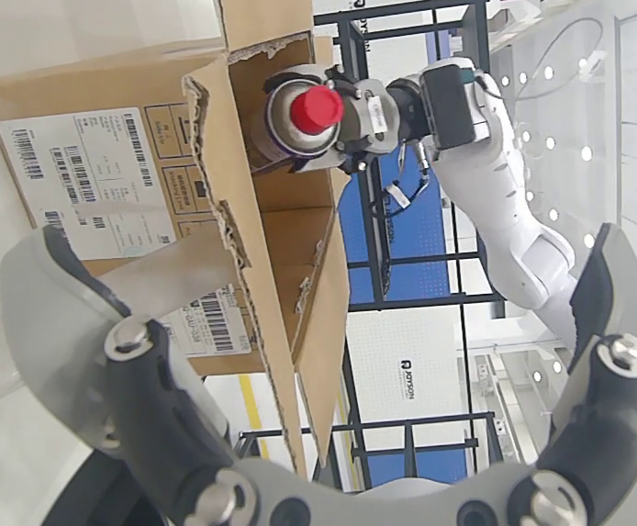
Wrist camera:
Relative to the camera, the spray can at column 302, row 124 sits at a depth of 14in.
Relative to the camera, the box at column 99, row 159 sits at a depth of 11in.
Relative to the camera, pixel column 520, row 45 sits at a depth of 246in.
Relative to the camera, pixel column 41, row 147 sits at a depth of 11in.
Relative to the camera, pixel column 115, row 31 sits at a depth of 16in.
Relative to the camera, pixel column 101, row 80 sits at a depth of 10in.
